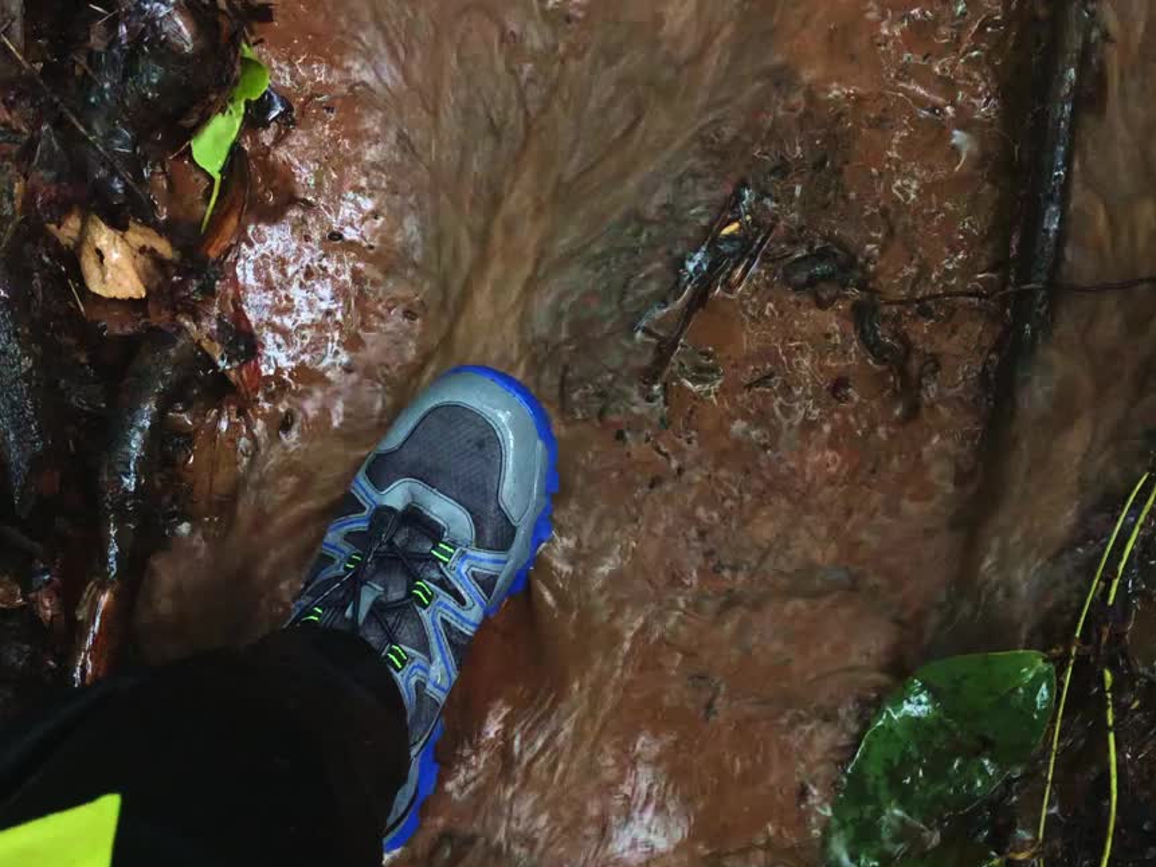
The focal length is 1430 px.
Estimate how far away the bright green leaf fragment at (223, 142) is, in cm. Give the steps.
Opposite edges: (269, 70), (202, 223)
Physical size ≈ 9.3 cm
Size in the image = √((269 − 202)² + (223 − 70)²) = 167 px
Distance = focal length × physical size ÷ size in the image = 1430 × 9.3 ÷ 167 = 79.6 cm
